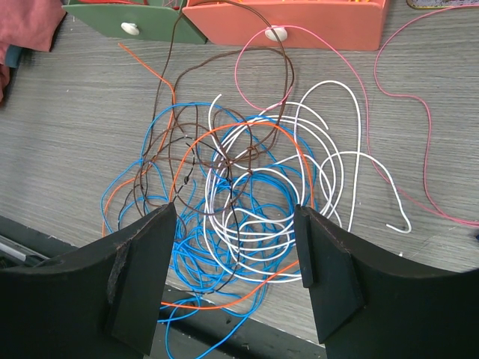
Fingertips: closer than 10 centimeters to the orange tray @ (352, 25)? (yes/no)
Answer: No.
